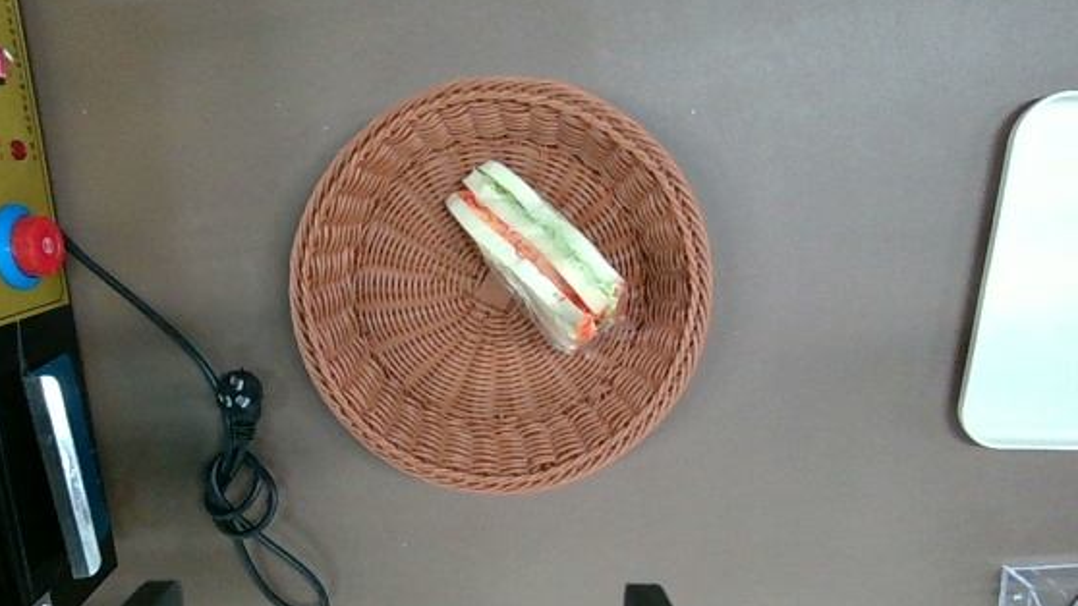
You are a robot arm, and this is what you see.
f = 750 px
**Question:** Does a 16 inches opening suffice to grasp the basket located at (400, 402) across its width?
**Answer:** yes

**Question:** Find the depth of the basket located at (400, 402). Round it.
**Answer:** 0.58 metres

